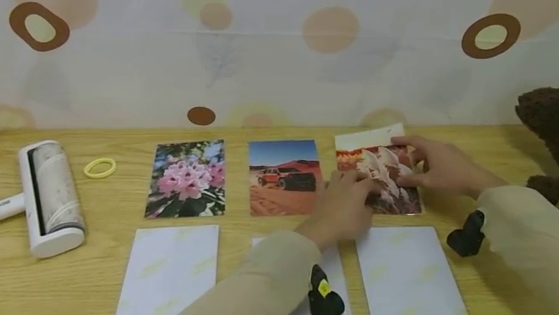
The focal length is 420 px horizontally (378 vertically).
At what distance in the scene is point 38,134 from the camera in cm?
65.6

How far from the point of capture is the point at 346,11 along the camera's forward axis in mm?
515

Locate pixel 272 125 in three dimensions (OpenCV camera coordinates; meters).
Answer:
(-0.011, -0.058, 0.682)

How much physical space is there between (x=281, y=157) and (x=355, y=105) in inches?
5.74

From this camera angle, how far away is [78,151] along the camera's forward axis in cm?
63.2

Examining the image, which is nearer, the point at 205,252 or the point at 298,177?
the point at 205,252

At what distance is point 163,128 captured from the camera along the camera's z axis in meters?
0.67

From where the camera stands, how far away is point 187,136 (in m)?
0.66

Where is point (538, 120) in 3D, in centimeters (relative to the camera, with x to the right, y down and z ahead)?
(34.7, -5.7, 56.6)

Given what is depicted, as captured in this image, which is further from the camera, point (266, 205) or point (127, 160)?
point (127, 160)

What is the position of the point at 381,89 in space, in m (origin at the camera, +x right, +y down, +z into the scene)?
(0.151, -0.113, 0.619)

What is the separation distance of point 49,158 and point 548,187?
65.1 centimetres

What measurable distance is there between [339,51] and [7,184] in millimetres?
504

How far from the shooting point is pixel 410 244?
0.51m

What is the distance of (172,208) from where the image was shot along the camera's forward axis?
0.55 meters

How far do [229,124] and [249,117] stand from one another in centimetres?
3.6

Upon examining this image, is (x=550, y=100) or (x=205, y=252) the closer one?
(x=205, y=252)

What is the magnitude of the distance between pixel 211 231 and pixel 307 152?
0.652 ft

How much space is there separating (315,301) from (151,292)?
17.7 cm

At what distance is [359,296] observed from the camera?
0.47 m

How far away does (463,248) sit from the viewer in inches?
18.95
